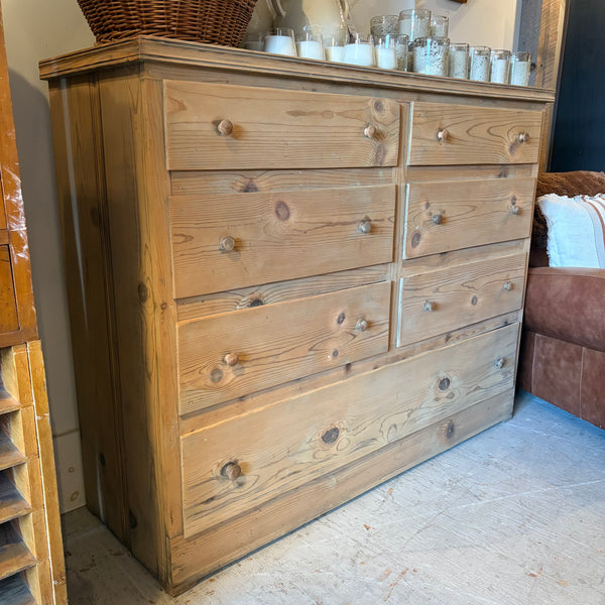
Question: If I'm looking through this camera, how far away is the spot at pixel [318, 518]? Round it.
Answer: Approx. 8 ft.

Question: What's the length of the vector from the glass candle holder located at [431, 55] to the wide bottom drawer located at [336, 427]? Round it.
Answer: Approx. 3 ft.

Question: Taking depth into account, what's the distance between the spot at pixel [68, 296] and the spot at pixel [390, 92]? Round it.
Answer: Approx. 3 ft.

Question: What depth would a depth sensor at the camera report for the spot at pixel [68, 296]? Round it.
Answer: Approx. 7 ft.

